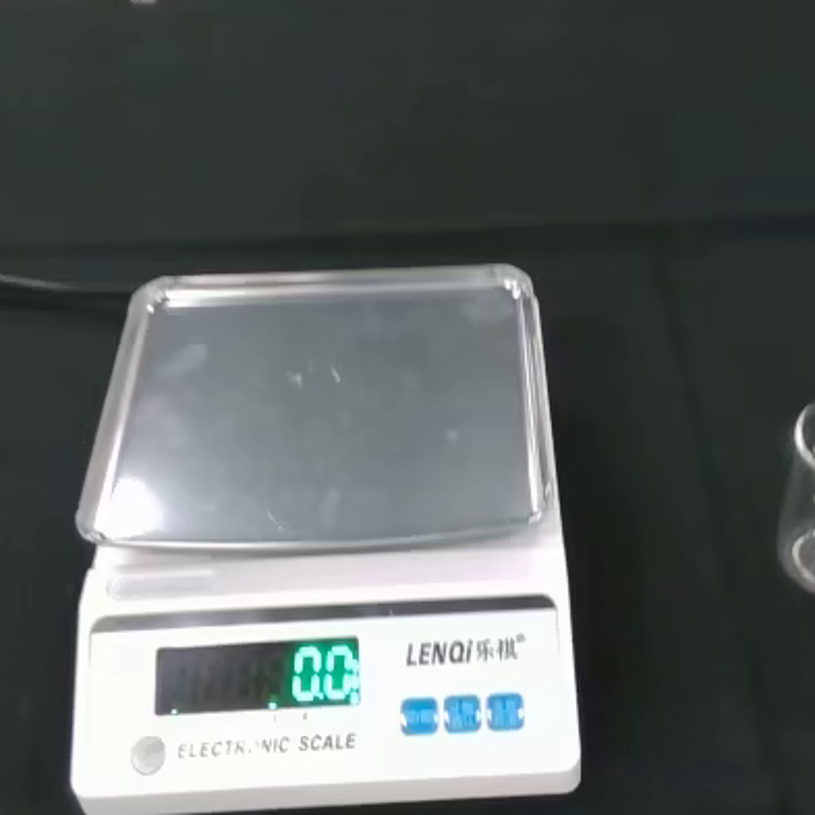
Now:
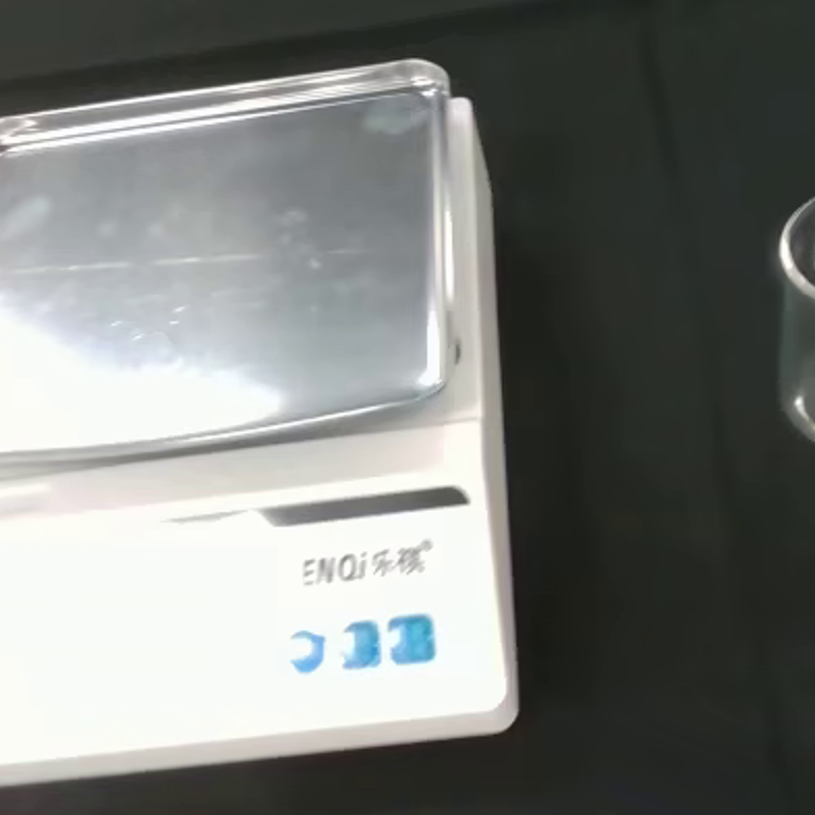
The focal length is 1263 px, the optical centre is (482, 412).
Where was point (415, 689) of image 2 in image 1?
[507, 751]
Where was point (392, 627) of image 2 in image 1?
[491, 701]
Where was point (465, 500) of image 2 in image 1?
[552, 605]
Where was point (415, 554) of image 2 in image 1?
[511, 645]
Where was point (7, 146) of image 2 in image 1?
[168, 301]
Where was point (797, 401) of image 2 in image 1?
[791, 553]
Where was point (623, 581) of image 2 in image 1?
[657, 685]
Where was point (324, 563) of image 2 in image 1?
[438, 646]
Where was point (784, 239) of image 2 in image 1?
[799, 426]
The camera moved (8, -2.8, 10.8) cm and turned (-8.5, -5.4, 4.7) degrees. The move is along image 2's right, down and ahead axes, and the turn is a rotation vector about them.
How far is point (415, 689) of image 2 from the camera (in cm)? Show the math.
In image 1: (507, 751)
Lens distortion: small
Without the rotation = (507, 751) rotated by (8.5, 5.4, -4.7) degrees = (644, 550)
Parallax in x = 644 - 415 = 229 px
Pixels from centre = 644 - 482 = 162 px
Depth = (focal length × move right - pixels from centre × move ahead) / parallax = (1263 × 8 - 162 × 10.8) / 229 = (10104 - 1749.6) / 229 = 8354.4 / 229 = 36.5 cm
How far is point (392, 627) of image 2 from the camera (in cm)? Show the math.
In image 1: (491, 701)
Lens distortion: small
Without the rotation = (491, 701) rotated by (8.5, 5.4, -4.7) degrees = (625, 504)
Parallax in x = 625 - 392 = 233 px
Pixels from centre = 625 - 482 = 143 px
Depth = (focal length × move right - pixels from centre × move ahead) / parallax = (1263 × 8 - 143 × 10.8) / 233 = (10104 - 1544.4) / 233 = 8559.6 / 233 = 36.7 cm
